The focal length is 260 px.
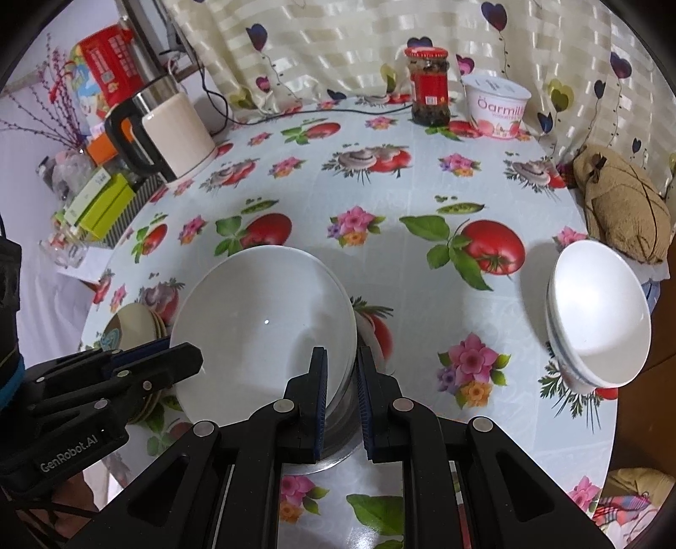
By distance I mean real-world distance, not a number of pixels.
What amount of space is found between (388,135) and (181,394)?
16.12 inches

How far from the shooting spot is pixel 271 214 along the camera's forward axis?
303 millimetres

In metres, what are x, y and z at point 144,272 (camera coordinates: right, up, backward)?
(-0.301, 0.023, -0.324)

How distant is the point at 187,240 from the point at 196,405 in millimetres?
280

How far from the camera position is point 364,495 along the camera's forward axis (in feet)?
0.46

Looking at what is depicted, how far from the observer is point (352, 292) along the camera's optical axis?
224 mm

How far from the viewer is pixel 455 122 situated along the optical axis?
0.34m

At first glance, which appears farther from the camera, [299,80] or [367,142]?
[299,80]

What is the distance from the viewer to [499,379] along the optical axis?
6.19 inches

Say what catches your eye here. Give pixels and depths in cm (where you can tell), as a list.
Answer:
- red-lidded jar (429, 86): 27.8 cm
- steel bowl (338, 443): 13.4 cm
- yogurt tub (499, 107): 25.1 cm
- brown pouch (621, 207)
- small blue-ringed white bowl (599, 312)
- kettle (168, 131): 35.0 cm

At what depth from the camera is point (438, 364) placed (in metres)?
0.18

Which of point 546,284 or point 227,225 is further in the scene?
point 227,225

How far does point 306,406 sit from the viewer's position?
81mm

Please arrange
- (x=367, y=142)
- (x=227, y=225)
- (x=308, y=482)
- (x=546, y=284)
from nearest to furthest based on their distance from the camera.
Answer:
(x=308, y=482) < (x=546, y=284) < (x=227, y=225) < (x=367, y=142)

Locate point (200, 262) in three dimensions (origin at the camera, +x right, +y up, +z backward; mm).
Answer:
(-173, 31, -295)

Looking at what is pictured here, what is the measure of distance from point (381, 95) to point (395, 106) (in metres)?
0.06

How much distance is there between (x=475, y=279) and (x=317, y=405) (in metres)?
0.18

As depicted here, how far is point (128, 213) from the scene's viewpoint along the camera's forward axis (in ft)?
1.43
